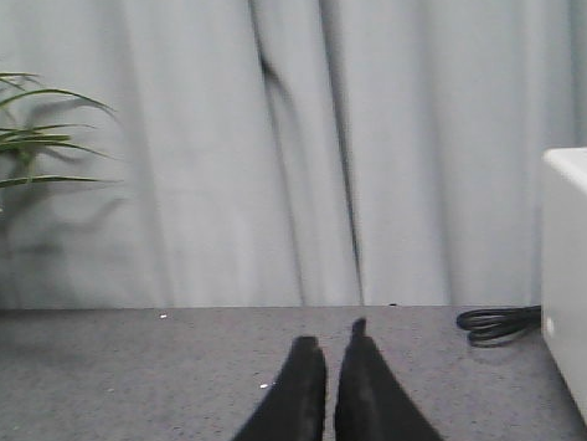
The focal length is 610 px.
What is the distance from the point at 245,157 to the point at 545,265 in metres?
0.355

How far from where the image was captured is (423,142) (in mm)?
673

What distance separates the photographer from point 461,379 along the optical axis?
0.564m

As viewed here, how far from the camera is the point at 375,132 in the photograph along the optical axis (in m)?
0.675

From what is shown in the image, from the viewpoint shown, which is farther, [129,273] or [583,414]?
[129,273]

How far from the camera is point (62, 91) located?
736 millimetres

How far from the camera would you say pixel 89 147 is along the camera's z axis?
2.477ft

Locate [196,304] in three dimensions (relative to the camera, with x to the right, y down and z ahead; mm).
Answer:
(-123, 107, 794)

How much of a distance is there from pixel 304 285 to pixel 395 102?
24.8 centimetres

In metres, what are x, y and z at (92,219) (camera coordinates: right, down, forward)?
(-0.249, -0.002, 0.782)

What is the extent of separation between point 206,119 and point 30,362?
1.072 ft

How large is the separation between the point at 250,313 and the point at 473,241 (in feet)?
0.923

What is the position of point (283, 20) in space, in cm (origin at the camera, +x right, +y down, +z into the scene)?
(-1.1, -21.9, 66.8)

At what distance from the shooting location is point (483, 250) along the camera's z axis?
0.704 metres

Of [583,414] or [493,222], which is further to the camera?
[493,222]

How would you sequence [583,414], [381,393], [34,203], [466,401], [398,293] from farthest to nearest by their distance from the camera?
[34,203], [398,293], [466,401], [583,414], [381,393]

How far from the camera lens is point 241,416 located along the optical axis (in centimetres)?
54.6

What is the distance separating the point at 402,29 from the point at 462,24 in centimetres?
6.5

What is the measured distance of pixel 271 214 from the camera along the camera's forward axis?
0.730m

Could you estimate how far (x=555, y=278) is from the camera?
0.492m

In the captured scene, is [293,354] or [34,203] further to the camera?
[34,203]

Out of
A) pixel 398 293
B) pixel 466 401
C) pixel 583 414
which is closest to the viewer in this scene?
pixel 583 414

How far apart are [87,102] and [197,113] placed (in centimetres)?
13.2
